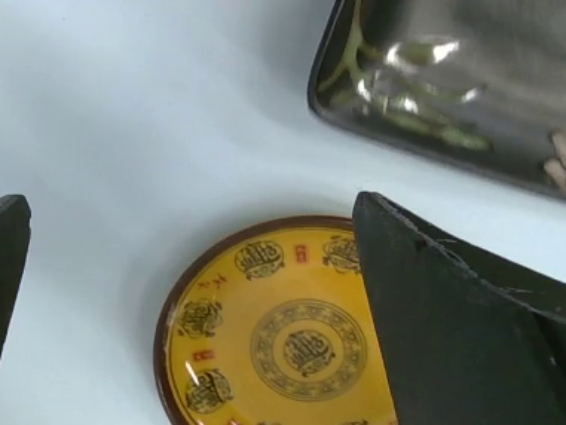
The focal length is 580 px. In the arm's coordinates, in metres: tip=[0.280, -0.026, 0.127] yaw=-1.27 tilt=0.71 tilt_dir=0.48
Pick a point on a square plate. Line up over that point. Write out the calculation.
Square plate: pixel (493, 46)
Spot straight below the gripper: (232, 131)
Gap right in the picture ≈ 0.101 m
Gap up in the picture ≈ 0.039 m
Picture right, in the arm's axes = (cos(yaw), sin(yaw)) = (cos(-1.27), sin(-1.27)) = (0.296, -0.955)
Picture up, in the arm's axes = (-sin(yaw), cos(yaw)) = (0.955, 0.296)
Move = gap right × picture right + gap up × picture up = 0.101 × (0.296, -0.955) + 0.039 × (0.955, 0.296) = (0.067, -0.085) m
Target = tip + move = (0.280, -0.026) + (0.067, -0.085) = (0.347, -0.111) m
Length of the move = √(0.067² + (-0.085)²) = 0.108 m
Lined up before the move (within 0.02 m)? 0.108 ≥ 0.02, so no
